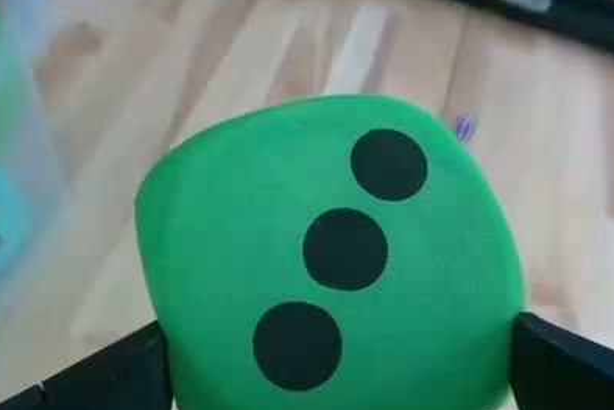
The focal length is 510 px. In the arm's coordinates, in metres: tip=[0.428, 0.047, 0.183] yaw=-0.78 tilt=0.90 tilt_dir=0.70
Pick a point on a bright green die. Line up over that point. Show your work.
Bright green die: pixel (331, 286)
Where the gripper would land: (353, 345)
Offset right in the image ≈ -0.007 m
Offset up in the image ≈ 0.007 m
Image right, in the arm's axes = (cos(yaw), sin(yaw)) = (cos(-0.78), sin(-0.78)) = (0.711, -0.703)
Image up, in the arm's axes = (-sin(yaw), cos(yaw)) = (0.703, 0.711)
Move = offset right × image right + offset up × image up = -0.007 × (0.711, -0.703) + 0.007 × (0.703, 0.711) = (0.000, 0.010) m
New position = tip + move = (0.428, 0.047) + (0.000, 0.010) = (0.428, 0.057) m
Length of the move = √(0.000² + 0.010²) = 0.010 m
Lined up before moving (within 0.02 m)? 0.010 < 0.02, so yes
